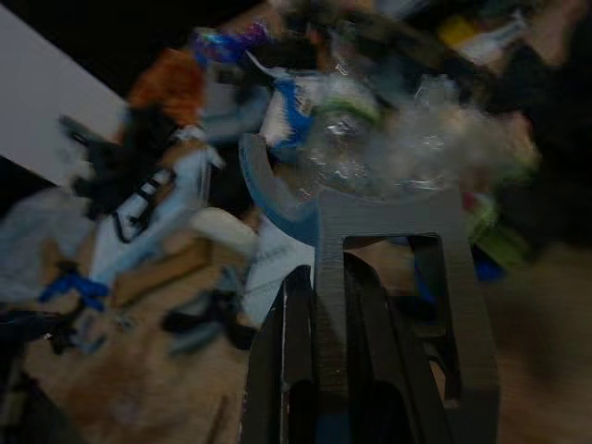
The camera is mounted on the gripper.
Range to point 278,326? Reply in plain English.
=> Close to 80 millimetres.
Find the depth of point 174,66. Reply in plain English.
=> Somewhere near 523 millimetres.
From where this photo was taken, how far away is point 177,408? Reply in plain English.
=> Its depth is about 281 millimetres.
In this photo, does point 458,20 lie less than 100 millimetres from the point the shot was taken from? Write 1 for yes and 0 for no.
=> 0
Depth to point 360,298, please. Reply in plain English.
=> Somewhere near 82 millimetres.
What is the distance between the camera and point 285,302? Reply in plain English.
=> Roughly 84 millimetres.
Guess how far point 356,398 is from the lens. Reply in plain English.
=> 72 millimetres.
